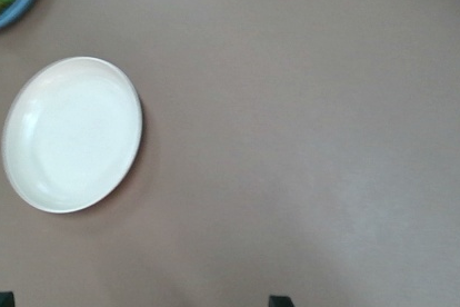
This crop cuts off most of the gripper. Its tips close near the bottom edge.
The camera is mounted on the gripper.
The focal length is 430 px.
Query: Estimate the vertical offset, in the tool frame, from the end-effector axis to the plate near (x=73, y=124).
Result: Up by 4.6 centimeters
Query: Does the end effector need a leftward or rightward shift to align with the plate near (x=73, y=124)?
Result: Left
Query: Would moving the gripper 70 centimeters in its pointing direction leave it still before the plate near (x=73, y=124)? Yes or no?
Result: No
